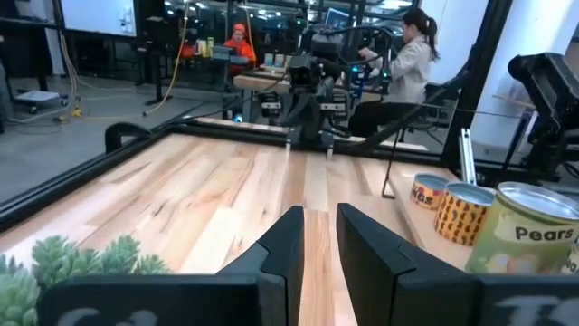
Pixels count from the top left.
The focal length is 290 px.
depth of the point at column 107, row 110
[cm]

370.2 centimeters

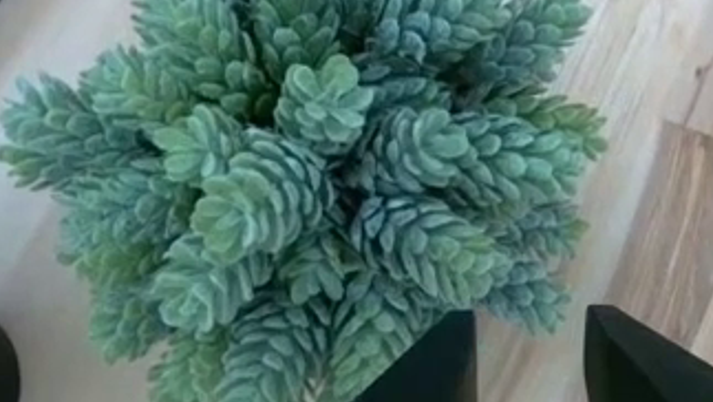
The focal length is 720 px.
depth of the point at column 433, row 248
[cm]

15.3 centimeters

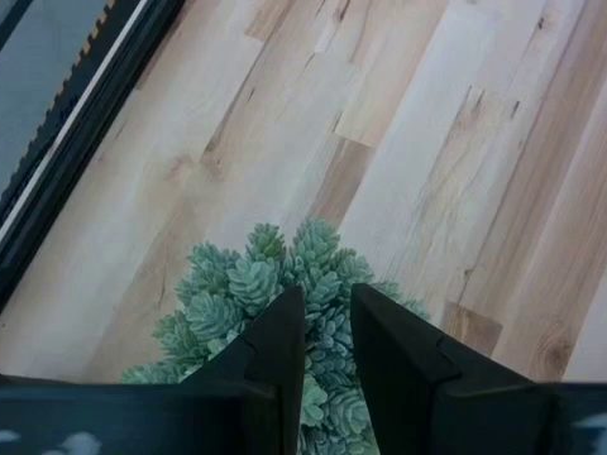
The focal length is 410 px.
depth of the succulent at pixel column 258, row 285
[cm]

17.7 centimeters

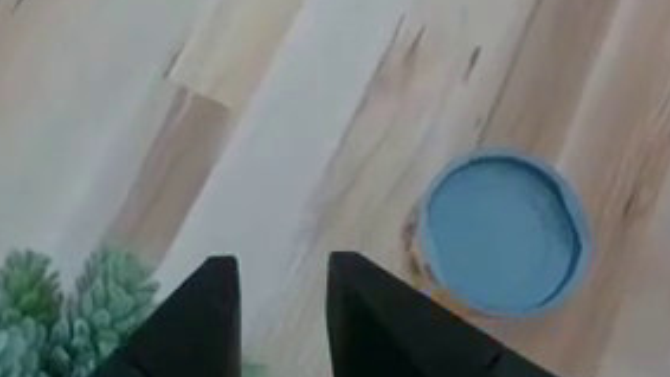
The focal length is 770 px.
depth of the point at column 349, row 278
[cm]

10.0 centimeters

